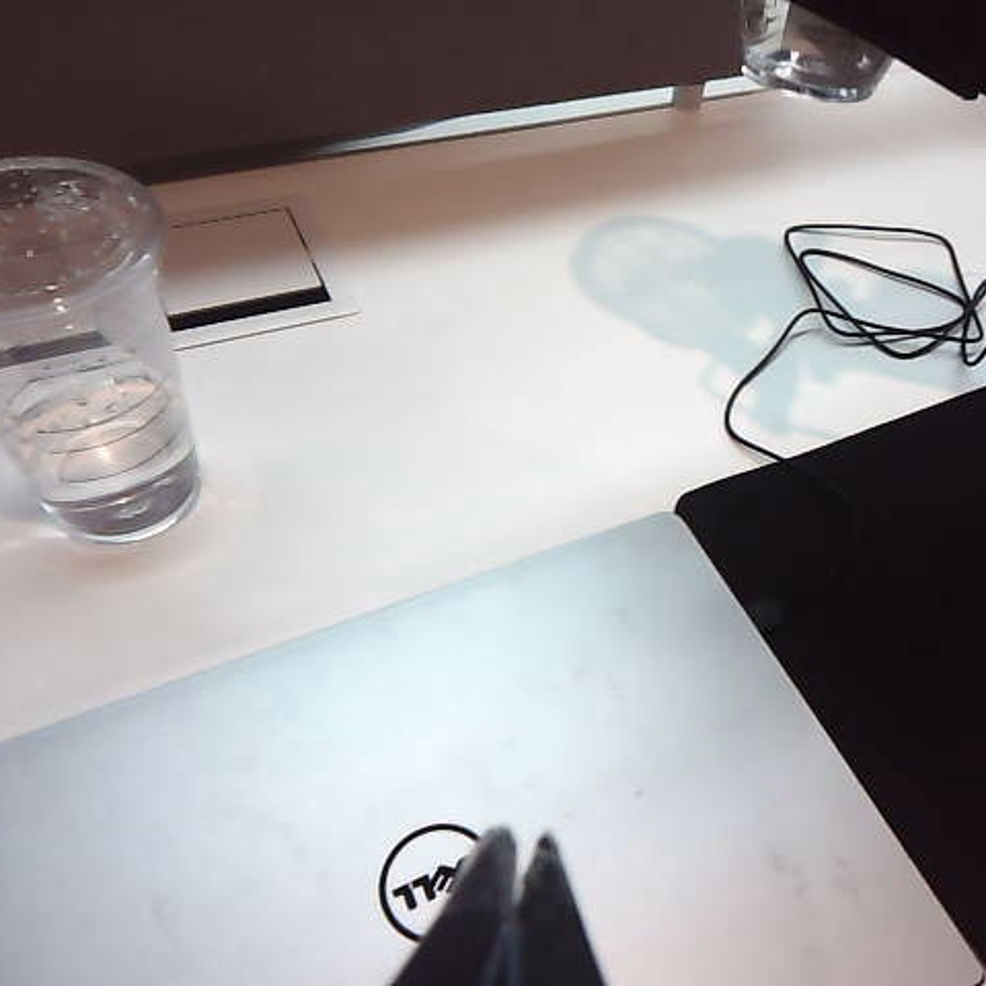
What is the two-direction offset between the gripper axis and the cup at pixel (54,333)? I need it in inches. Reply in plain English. The in-plane displacement from the gripper axis to the cup at pixel (54,333) amounts to 7.3 inches to the left and 1.1 inches down.
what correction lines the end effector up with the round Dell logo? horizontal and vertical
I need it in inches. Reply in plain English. Shift it 2.4 inches to the left and 7.9 inches down.
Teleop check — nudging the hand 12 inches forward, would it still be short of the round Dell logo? Nope
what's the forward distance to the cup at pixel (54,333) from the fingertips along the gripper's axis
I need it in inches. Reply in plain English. Around 9.6 inches to go.
